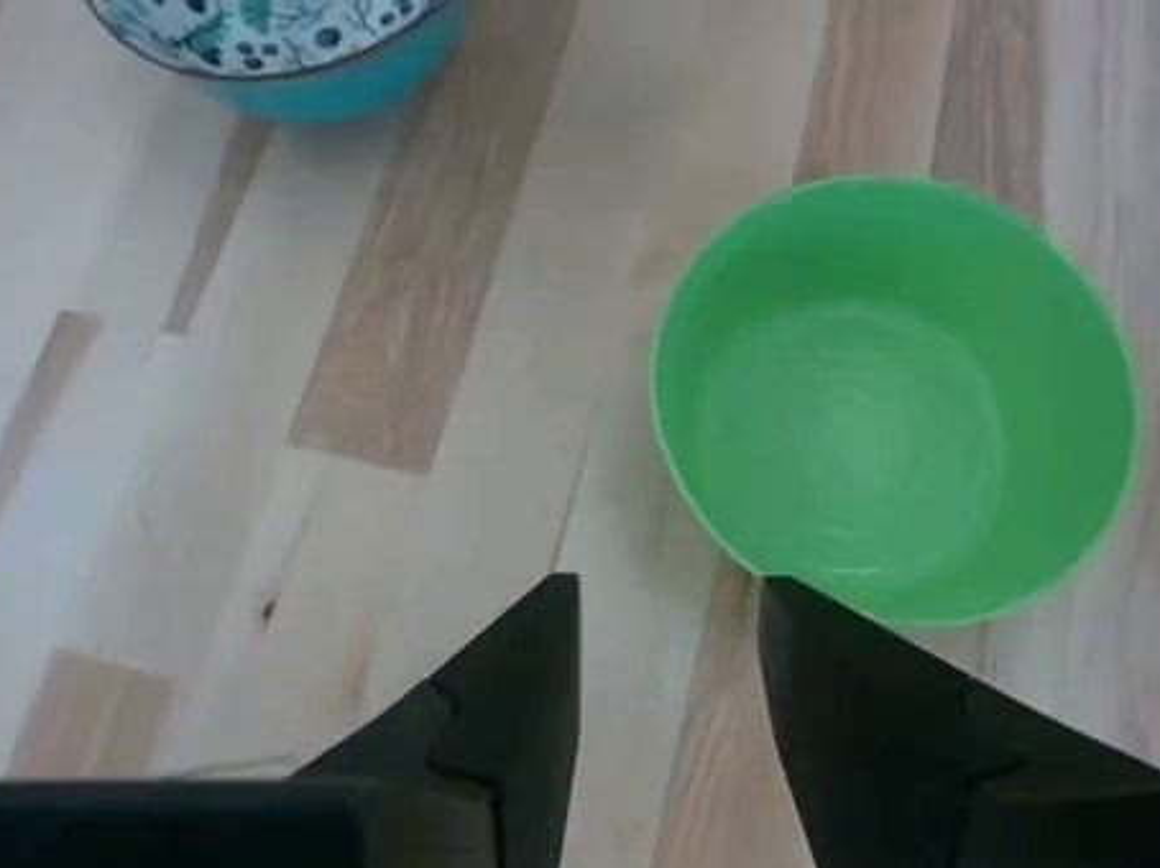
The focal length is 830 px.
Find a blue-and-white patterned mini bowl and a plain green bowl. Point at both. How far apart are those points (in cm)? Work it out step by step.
Blue-and-white patterned mini bowl: pixel (351, 65), depth: about 22.7 cm
Plain green bowl: pixel (898, 404), depth: about 24.6 cm
Gap in the image plane: about 18.3 cm
Depth gap = 24.6 - 22.7 = 1.9 cm
Distance = sqrt(gap in the image plane^2 + depth gap^2) = sqrt(18.3^2 + 1.9^2) = 18.4 cm
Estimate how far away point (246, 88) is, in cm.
22.7
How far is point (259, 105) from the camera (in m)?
0.239
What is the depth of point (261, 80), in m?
0.222
